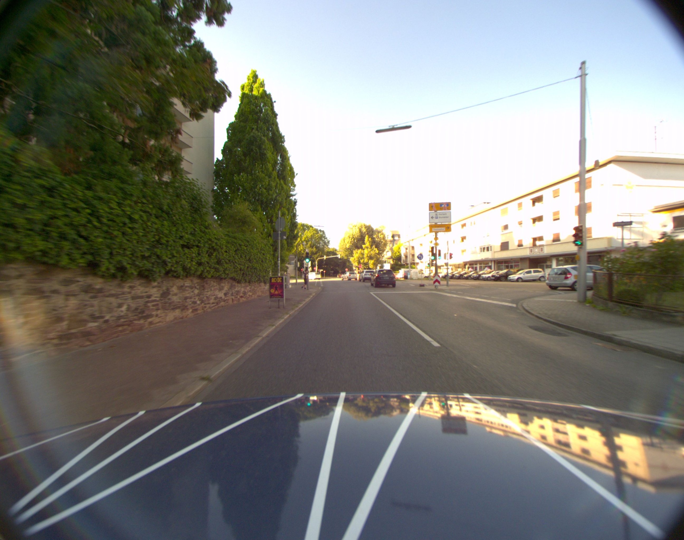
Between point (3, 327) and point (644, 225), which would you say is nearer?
point (3, 327)

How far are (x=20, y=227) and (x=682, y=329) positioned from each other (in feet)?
42.3

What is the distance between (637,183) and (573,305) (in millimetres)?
27591

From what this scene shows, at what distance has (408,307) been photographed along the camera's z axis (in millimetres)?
10391

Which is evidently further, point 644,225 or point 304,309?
point 644,225

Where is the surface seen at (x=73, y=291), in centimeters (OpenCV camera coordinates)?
(-484, 34, 430)

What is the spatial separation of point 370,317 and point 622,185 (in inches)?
1321

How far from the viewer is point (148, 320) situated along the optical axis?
5.96 metres

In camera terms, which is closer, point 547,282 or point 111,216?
point 111,216

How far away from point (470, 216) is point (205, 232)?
50492mm

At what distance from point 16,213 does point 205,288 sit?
5.07 m

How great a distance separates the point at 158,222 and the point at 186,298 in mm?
2508

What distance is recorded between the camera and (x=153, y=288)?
239 inches

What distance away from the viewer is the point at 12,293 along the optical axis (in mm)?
3524

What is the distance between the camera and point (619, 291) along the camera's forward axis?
344 inches

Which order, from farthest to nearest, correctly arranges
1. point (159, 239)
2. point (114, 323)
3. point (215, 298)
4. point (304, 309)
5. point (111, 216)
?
point (304, 309)
point (215, 298)
point (159, 239)
point (114, 323)
point (111, 216)

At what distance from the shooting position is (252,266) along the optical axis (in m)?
11.4

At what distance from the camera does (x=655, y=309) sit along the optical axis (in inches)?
259

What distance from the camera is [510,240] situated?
1486 inches

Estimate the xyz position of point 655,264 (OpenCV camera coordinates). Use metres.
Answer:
(8.49, -0.23, 6.53)

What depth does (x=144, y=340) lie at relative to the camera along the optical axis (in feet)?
18.1

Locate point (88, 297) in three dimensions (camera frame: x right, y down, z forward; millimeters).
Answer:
(-4842, 469, 4570)

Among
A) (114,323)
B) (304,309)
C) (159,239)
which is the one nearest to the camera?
(114,323)
